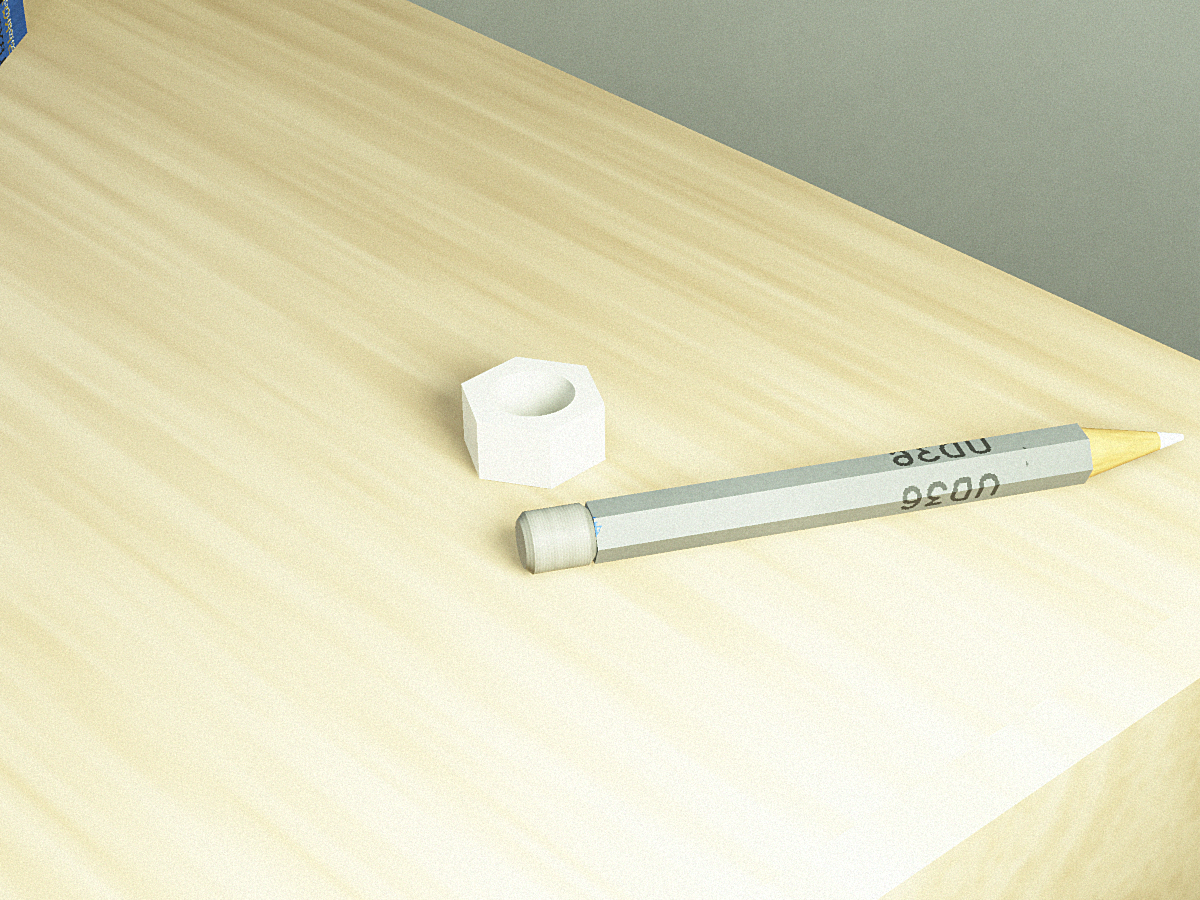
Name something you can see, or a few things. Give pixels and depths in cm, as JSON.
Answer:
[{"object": "nut", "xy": [533, 422], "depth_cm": 39.5}]

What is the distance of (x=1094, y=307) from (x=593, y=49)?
0.711 feet

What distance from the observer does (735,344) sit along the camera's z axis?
0.433 metres

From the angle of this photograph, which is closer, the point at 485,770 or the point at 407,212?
the point at 485,770

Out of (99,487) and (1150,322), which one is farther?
(1150,322)

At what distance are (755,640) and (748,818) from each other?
37mm

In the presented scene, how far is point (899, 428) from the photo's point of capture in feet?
1.350

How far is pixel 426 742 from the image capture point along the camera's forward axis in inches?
13.77

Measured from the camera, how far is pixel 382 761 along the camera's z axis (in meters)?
0.347

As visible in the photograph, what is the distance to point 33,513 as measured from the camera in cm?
39.6

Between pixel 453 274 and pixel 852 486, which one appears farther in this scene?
pixel 453 274

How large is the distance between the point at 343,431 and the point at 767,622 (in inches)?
3.15

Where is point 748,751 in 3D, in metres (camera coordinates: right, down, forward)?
(0.019, 0.039, 0.347)

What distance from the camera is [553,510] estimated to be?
0.378 metres

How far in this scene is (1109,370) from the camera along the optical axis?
1.393 ft

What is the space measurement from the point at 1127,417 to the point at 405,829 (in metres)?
0.140

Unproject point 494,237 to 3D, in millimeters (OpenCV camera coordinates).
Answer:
(-18, -36, 465)

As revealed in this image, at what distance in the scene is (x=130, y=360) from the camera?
43.2cm
